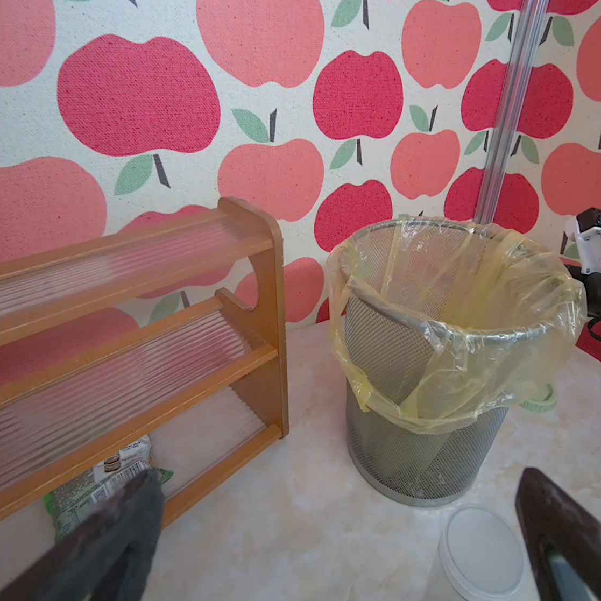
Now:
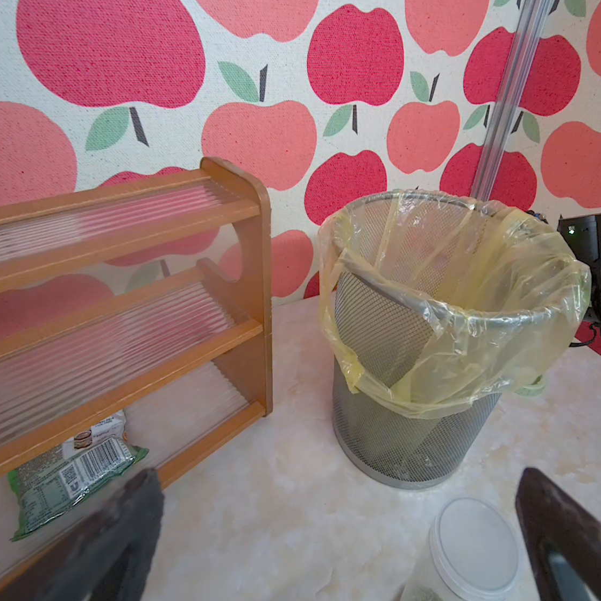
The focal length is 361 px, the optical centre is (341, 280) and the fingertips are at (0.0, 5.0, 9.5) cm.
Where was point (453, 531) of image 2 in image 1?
[460, 538]
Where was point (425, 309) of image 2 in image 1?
[426, 329]
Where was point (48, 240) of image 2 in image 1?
[83, 281]
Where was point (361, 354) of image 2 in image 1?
[371, 373]
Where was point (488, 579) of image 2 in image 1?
[494, 582]
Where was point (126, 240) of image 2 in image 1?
[152, 278]
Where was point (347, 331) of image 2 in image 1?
[357, 352]
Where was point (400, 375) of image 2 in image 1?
[407, 392]
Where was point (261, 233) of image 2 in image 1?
[274, 263]
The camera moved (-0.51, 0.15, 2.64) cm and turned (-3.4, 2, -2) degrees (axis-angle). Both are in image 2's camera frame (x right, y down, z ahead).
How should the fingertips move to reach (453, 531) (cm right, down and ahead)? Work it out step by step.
Same point in image 1: (460, 538)
Lens distortion: small
Without the rotation = (460, 538) rotated by (3.4, -2, 2) degrees = (434, 508)
Disparity in y = 508 − 531 = -23 px
Pixels from centre = 508 − 280 = 228 px
Depth = (focal length × move down − pixels from centre × move ahead) ÷ disparity = (361 × 0.15 − 228 × 2.64) ÷ (-23) = (54.15 − 601.92) ÷ (-23) = -547.77 ÷ (-23) = 23.8 cm
Right of the camera ≈ 7.4 cm
Down from the camera ≈ 15.5 cm
From the fingertips = (right, down, depth) − fingertips = (7.4, 15.5, 23.8) − (0.0, 5.0, 9.5) = (7.4, 10.5, 14.3) cm
Is that point where the fingertips would close? no
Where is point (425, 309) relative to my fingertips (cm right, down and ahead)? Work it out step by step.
Same point in image 1: (426, 329)
Lens distortion: small
Without the rotation = (426, 329) rotated by (3.4, -2, 2) degrees = (411, 310)
Disparity in x = 411 − 425 = -14 px
Pixels from centre = 411 − 341 = 70 px
Depth = (focal length × move right − pixels from centre × move ahead) ÷ disparity = (361 × (-0.51) − 70 × 2.64) ÷ (-14) = (-184.11 − 184.8) ÷ (-14) = -368.91 ÷ (-14) = 26.4 cm
Right of the camera = (x − centre x) × depth ÷ focal length = (425 − 341) × 26.4 ÷ 361 = 6.1 cm
Down from the camera = (y − centre y) × depth ÷ focal length = (309 − 280) × 26.4 ÷ 361 = 2.1 cm
From the fingertips = (right, down, depth) − fingertips = (6.1, 2.1, 26.4) − (0.0, 5.0, 9.5) = (6.1, -2.9, 16.9) cm
Is that point where the fingertips would close? no
